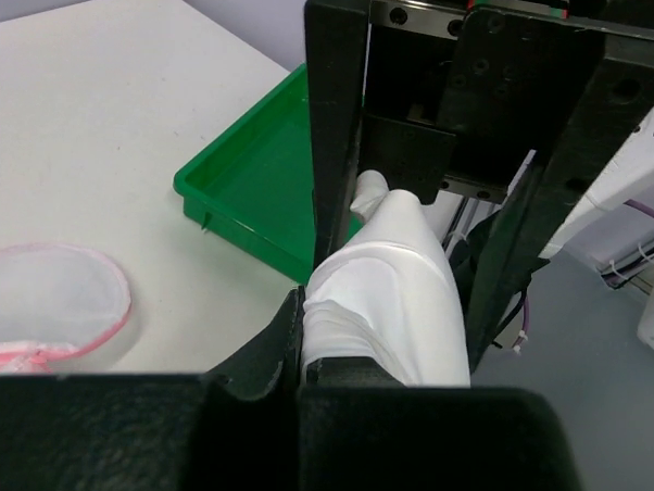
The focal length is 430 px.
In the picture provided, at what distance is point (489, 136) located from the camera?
16.3 cm

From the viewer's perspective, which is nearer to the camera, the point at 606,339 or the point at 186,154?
the point at 186,154

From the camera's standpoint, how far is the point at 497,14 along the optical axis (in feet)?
0.42

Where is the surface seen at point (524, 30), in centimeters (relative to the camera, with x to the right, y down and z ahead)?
(6.0, -6.5, 12.8)

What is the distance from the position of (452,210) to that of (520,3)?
612 millimetres

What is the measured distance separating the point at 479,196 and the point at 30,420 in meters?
0.20

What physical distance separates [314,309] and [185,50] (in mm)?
721

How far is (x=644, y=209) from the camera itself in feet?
2.22

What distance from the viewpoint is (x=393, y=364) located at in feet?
0.38

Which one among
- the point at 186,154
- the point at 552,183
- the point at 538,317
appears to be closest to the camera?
the point at 552,183

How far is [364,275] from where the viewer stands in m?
0.14

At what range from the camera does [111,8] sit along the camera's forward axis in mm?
704

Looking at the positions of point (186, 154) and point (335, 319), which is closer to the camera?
point (335, 319)

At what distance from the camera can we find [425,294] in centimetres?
13.8

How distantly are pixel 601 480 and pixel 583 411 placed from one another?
0.09 metres

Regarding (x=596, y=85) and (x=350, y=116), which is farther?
(x=350, y=116)

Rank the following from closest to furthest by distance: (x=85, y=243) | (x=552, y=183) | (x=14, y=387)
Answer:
(x=14, y=387) → (x=552, y=183) → (x=85, y=243)

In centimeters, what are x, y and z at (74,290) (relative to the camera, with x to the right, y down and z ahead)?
(-25.2, 4.5, 42.1)

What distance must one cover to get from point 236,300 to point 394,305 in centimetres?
37.2

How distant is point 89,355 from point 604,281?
0.81 metres

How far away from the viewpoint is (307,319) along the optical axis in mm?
114

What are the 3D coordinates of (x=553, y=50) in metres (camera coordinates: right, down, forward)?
(0.070, -0.060, 0.130)

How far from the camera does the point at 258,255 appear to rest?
0.51 metres
